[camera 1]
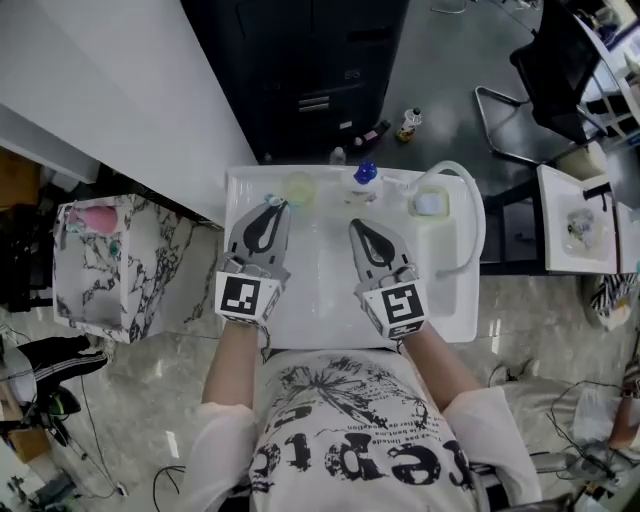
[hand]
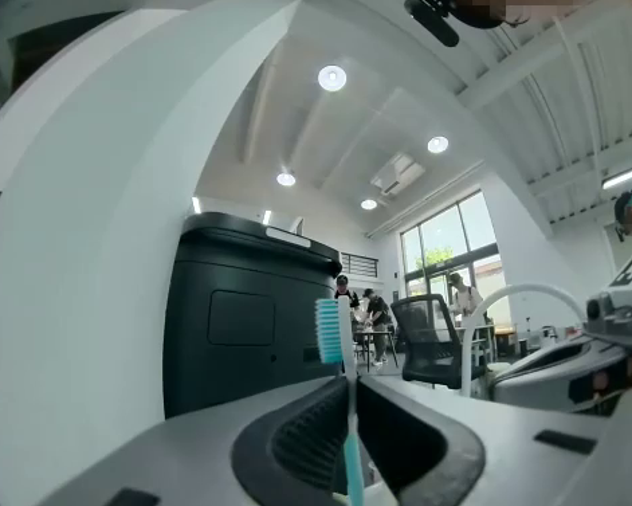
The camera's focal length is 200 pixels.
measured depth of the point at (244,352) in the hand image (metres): 0.4
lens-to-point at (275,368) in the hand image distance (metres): 0.5
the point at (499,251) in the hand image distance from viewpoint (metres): 3.6
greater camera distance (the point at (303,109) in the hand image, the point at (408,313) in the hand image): point at (303,109) in the hand image
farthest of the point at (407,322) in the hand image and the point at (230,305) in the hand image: point at (407,322) in the hand image
